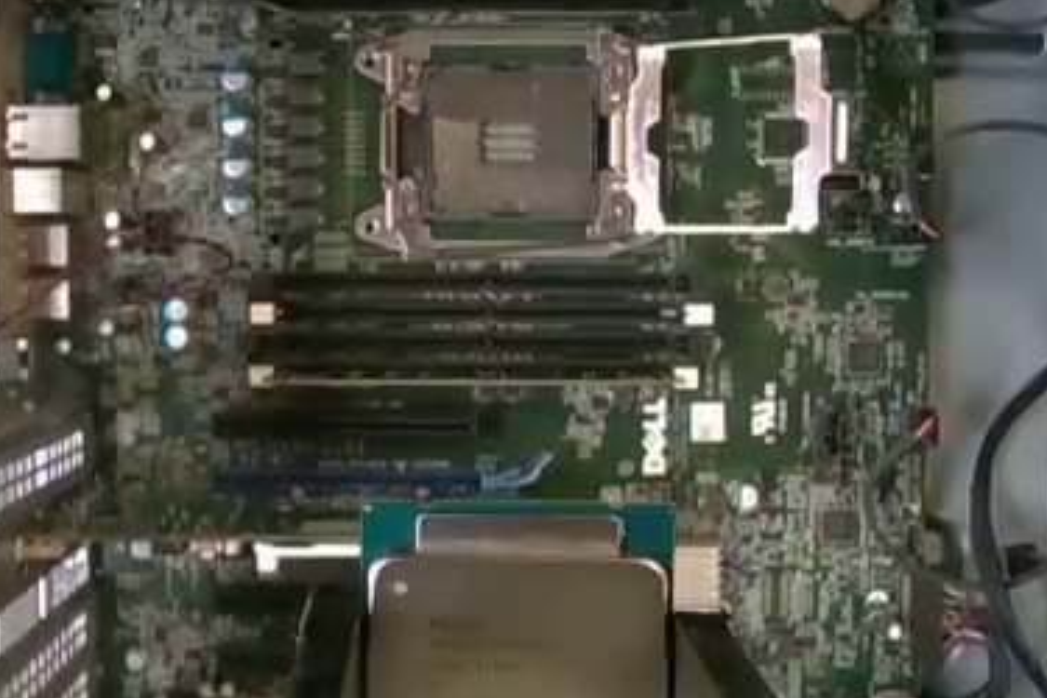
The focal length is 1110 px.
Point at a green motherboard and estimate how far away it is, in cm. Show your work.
Location: (501, 177)
Opposite edges: (102, 317), (924, 268)
Span in pixels = √((924 - 102)² + (317 - 268)²) = 823 px
Physical span ≈ 28.0 cm
Distance = focal length × physical span / span in pixels = 1110 × 28.0 / 823 = 37.8 cm
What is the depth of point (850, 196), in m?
0.371
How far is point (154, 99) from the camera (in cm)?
37.3
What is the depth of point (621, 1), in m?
0.366
